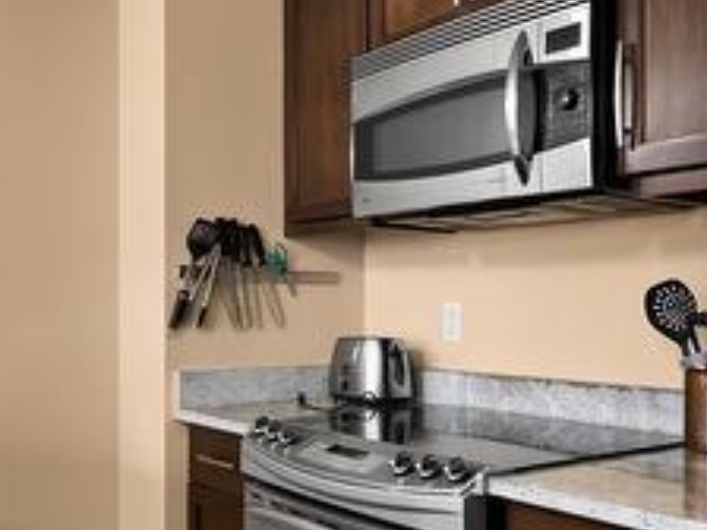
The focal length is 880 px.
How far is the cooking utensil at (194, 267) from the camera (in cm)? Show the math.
Edges: (204, 216), (180, 329)
Physical size ~ 32.8 cm
Size in pixels = sqrt((204 - 180)**2 + (329 - 216)**2) = 116 px
Distance = focal length * physical size / size in pixels = 880 * 32.8 / 116 = 248.8 cm
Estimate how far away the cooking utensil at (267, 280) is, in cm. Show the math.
Edges: (255, 223), (259, 324)
Physical size ~ 31.0 cm
Size in pixels = sqrt((259 - 255)**2 + (324 - 223)**2) = 101 px
Distance = focal length * physical size / size in pixels = 880 * 31.0 / 101 = 270.1 cm
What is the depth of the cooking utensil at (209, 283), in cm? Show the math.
Edges: (218, 248), (201, 328)
Physical size ~ 23.3 cm
Size in pixels = sqrt((218 - 201)**2 + (328 - 248)**2) = 82 px
Distance = focal length * physical size / size in pixels = 880 * 23.3 / 82 = 250.0 cm
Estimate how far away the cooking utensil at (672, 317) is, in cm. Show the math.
Edges: (681, 280), (681, 355)
Physical size ~ 16.0 cm
Size in pixels = 355 - 280 = 75 px
Distance = focal length * physical size / size in pixels = 880 * 16.0 / 75 = 187.7 cm
